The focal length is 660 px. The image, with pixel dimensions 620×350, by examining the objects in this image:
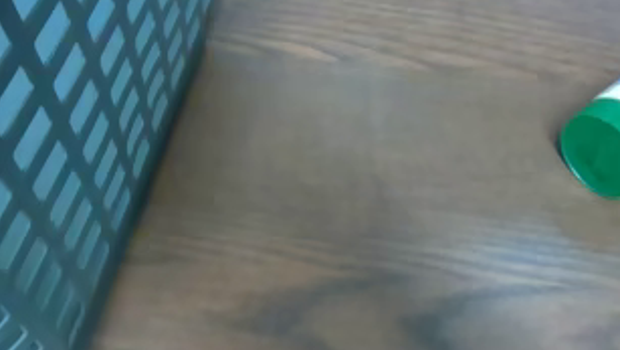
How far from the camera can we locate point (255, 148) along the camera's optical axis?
48.0cm

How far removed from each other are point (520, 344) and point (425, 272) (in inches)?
2.98

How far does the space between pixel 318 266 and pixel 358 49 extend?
7.59 inches

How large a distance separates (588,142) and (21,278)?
1.118 ft

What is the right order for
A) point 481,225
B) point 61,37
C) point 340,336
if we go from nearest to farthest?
point 61,37, point 340,336, point 481,225

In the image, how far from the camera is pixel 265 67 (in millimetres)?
522

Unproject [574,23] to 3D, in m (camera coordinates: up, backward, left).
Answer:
(0.130, -0.539, -0.226)

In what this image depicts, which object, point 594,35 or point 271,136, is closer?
point 271,136

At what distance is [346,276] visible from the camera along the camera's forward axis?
0.420 m

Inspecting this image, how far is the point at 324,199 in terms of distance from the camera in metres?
0.453

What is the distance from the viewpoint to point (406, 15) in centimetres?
55.1

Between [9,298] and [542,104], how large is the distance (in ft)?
1.245

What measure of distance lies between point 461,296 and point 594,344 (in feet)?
0.292

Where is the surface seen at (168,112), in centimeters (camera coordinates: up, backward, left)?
(4.1, -45.8, 9.1)

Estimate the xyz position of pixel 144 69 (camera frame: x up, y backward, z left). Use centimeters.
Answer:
(5.9, -39.8, 9.2)

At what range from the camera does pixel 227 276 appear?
0.425 metres

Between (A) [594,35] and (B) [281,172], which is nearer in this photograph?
(B) [281,172]

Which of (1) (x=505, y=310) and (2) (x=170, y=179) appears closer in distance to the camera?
(1) (x=505, y=310)

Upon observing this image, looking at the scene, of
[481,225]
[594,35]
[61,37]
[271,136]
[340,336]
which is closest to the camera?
[61,37]

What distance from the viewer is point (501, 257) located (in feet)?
1.381

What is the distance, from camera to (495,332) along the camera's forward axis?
1.290 feet

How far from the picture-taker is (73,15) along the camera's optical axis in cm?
30.0

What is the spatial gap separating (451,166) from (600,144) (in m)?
0.104
